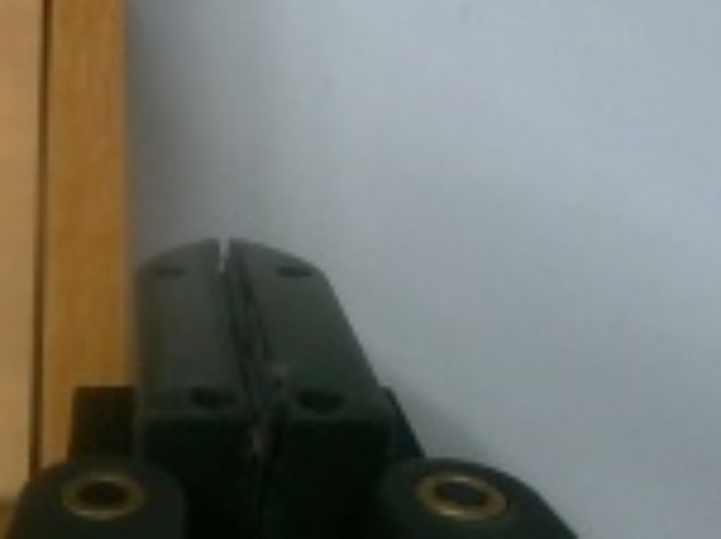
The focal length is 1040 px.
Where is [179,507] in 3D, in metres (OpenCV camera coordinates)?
(-0.012, 0.016, 0.067)

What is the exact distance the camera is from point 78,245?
86 millimetres

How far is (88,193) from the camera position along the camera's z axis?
88mm

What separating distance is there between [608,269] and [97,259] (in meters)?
0.080

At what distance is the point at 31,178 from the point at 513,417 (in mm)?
69

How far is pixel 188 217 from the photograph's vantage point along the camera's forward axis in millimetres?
144

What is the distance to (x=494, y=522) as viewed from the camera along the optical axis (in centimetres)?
7.0

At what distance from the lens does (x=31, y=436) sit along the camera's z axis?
0.265ft

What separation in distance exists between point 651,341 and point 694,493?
0.065 feet

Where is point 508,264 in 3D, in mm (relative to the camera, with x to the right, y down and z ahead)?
(18, -1, 144)

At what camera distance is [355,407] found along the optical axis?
7.4 cm

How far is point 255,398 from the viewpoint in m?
0.077

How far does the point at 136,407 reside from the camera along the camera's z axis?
0.073m

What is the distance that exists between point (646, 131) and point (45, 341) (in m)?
0.102

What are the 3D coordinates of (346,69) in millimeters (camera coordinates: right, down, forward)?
(-3, -30, 160)

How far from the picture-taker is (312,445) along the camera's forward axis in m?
0.073

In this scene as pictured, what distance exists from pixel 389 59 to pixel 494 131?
2.0 cm

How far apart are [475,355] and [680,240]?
0.107 ft
